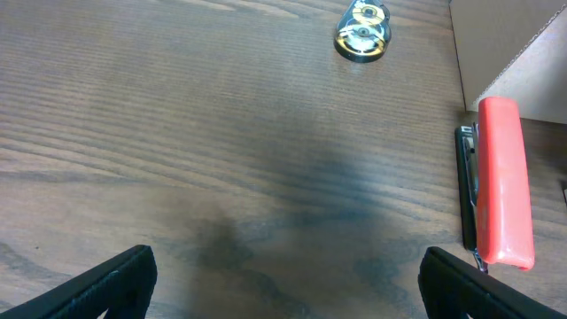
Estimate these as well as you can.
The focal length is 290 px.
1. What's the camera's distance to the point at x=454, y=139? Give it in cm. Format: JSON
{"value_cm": 21.0}
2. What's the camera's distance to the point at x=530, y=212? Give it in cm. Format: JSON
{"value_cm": 15.1}
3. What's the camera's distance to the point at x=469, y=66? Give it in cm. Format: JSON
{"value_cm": 22.7}
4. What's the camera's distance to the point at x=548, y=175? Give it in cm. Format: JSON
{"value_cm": 19.8}
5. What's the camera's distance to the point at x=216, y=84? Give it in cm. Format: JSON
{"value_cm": 22.9}
